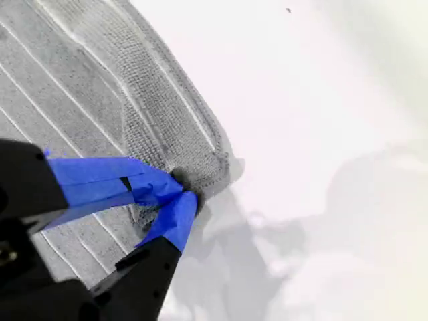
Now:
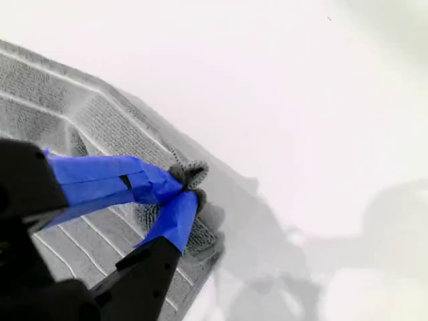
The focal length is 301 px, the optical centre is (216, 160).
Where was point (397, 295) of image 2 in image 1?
[326, 305]
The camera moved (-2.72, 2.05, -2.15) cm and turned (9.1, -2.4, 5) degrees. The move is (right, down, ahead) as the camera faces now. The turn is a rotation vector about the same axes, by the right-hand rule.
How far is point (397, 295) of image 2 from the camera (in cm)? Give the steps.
Same point in image 1: (326, 305)
Lens distortion: small
Without the rotation = (326, 305) rotated by (-9.1, 2.4, -5) degrees = (368, 360)
Shift in y = 360 - 295 = 65 px
Pixels from centre = 360 - 160 = 200 px
Depth = (focal length × move down - pixels from centre × move ahead) / shift = (301 × 2.05 - 200 × (-2.15)) / 65 = (617.05 - (-430)) / 65 = 1047.05 / 65 = 16.1 cm
